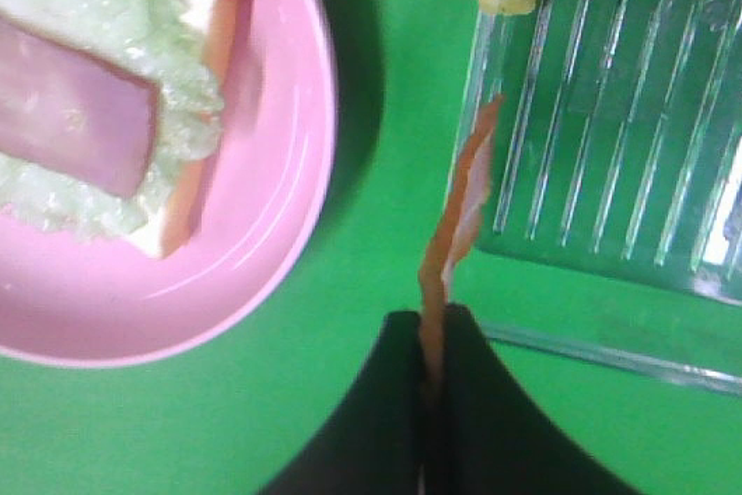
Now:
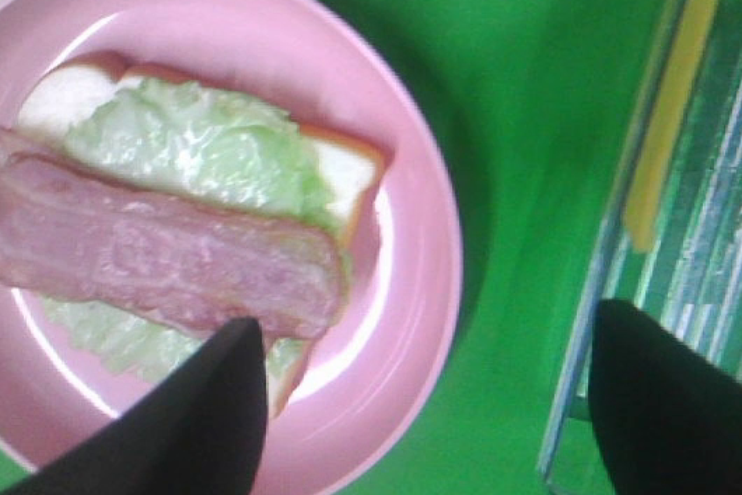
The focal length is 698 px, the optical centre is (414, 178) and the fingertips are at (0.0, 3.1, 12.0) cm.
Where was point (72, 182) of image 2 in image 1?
out of view
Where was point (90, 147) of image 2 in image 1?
out of view
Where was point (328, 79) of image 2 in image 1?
out of view
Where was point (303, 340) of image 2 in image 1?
[174, 170]
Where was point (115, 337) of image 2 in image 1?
out of view
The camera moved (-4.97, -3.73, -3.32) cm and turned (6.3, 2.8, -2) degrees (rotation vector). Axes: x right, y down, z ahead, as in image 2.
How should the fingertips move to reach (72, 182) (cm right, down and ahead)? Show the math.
In image 1: out of view, so can't triangulate
Depth ≈ 24.8 cm
Right of the camera ≈ -12.0 cm
Down from the camera ≈ 0.2 cm
Offset = (right, down, depth) - fingertips = (-12.0, 0.2, 24.8) - (0.0, 3.1, 12.0) = (-12.0, -2.9, 12.8) cm
Would the fingertips close on that exact spot? no
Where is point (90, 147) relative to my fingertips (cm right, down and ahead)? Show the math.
In image 1: out of view, so can't triangulate
Depth ≈ 24.9 cm
Right of the camera ≈ -11.4 cm
Down from the camera ≈ -1.1 cm
Offset = (right, down, depth) - fingertips = (-11.4, -1.1, 24.9) - (0.0, 3.1, 12.0) = (-11.4, -4.2, 12.9) cm
Would the fingertips close on that exact spot? no
